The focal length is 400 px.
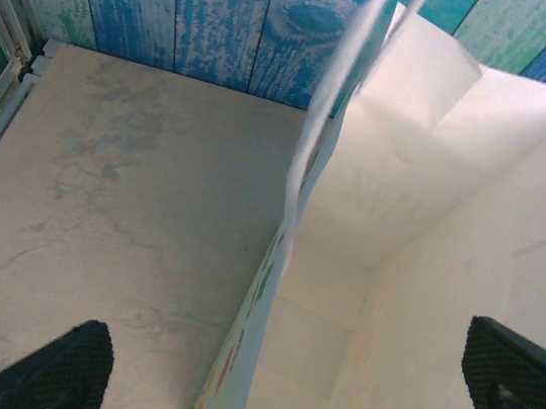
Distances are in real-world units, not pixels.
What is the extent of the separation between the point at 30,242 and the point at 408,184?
328mm

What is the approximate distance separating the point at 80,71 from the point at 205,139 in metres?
0.162

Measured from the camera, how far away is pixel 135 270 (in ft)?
1.204

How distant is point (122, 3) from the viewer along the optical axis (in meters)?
0.430

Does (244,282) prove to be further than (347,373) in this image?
Yes

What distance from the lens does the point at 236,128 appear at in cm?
46.3

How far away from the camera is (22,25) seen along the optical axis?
44.7 centimetres

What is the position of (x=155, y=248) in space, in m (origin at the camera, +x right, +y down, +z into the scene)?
(-0.112, 0.042, 0.380)

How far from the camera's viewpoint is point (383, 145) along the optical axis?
0.861 feet

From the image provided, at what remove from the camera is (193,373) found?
1.113 ft

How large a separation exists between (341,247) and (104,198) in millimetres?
238

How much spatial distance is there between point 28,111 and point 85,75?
0.074 m

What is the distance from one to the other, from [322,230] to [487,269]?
16.8cm

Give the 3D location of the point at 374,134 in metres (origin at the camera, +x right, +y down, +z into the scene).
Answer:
(0.067, -0.046, 0.257)

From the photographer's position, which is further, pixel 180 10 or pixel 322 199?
pixel 180 10

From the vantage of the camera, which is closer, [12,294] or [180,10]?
[12,294]

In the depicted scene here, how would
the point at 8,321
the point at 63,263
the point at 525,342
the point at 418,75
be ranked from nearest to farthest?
the point at 525,342, the point at 418,75, the point at 8,321, the point at 63,263

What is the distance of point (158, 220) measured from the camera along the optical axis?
393 mm

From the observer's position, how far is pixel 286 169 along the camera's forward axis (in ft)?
1.485

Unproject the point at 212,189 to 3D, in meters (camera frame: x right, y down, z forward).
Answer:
(-0.064, -0.016, 0.421)

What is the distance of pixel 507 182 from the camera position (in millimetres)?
237

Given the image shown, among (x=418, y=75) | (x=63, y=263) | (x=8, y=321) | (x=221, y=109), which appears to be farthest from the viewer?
(x=221, y=109)

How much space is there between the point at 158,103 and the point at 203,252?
186mm
